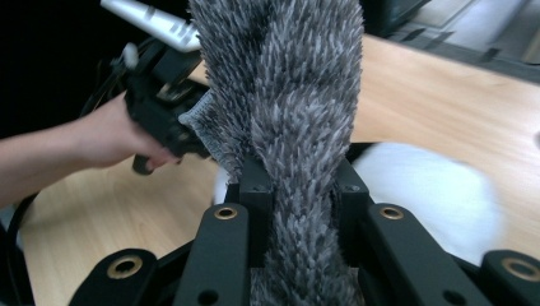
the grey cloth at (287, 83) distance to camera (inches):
3.1
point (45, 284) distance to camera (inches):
11.9
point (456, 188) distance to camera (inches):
11.2
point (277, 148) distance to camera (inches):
3.1
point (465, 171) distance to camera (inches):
11.6
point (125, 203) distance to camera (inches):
13.9
